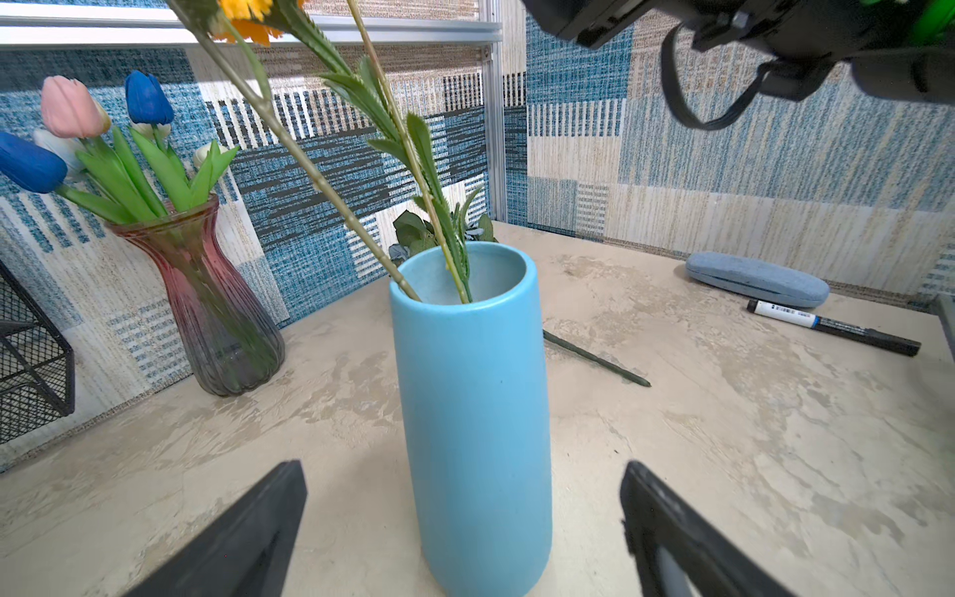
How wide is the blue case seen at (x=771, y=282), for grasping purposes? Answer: About 0.053 m
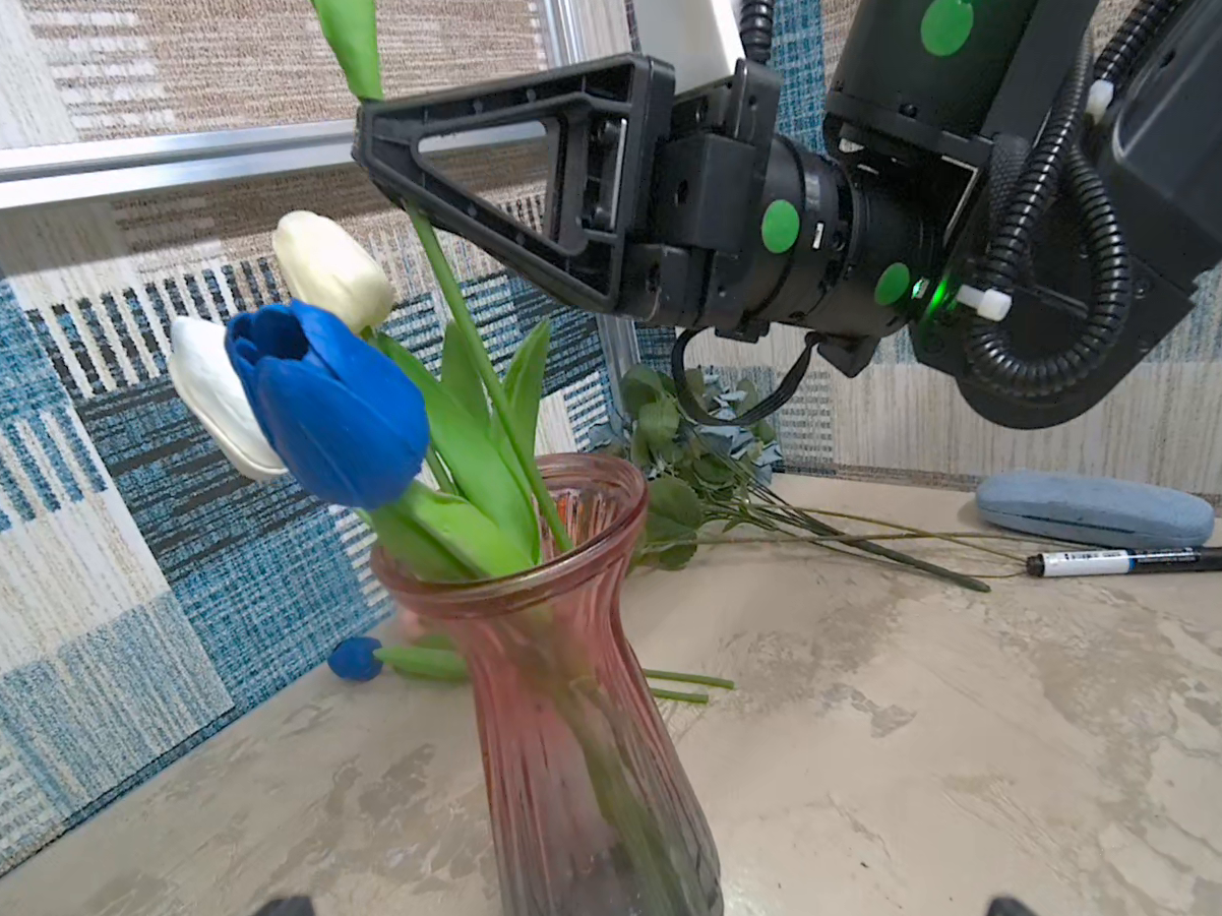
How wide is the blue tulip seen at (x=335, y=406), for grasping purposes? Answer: About 0.029 m
